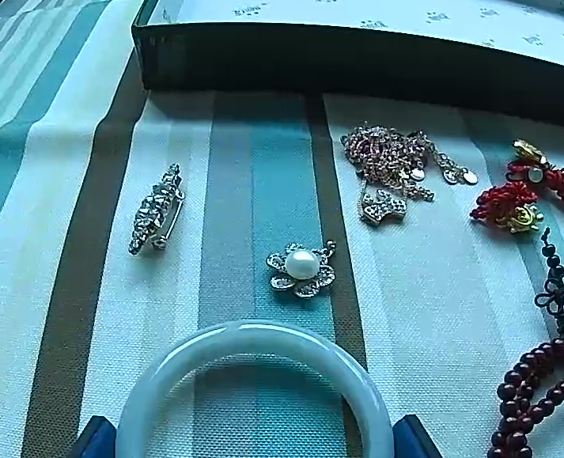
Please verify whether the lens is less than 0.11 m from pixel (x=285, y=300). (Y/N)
N
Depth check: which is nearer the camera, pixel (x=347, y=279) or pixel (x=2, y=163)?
pixel (x=347, y=279)
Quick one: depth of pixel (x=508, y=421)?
around 0.115 m
